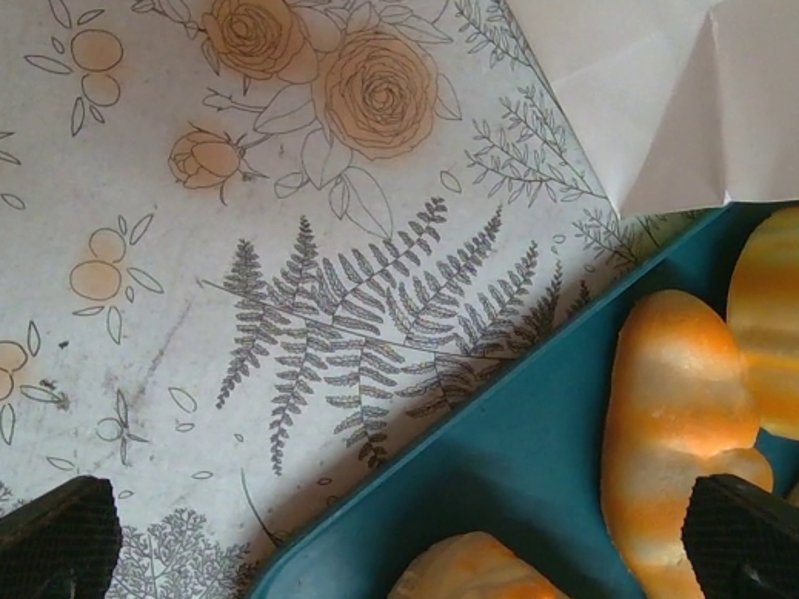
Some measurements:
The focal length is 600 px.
Question: Starting from the centre of the picture, which direction leads toward the paper bag at (708, 60), right or left?
Answer: right

Question: The paper bag at (708, 60) would vanish from the frame earliest under a pan in which direction, left or right?
Answer: left

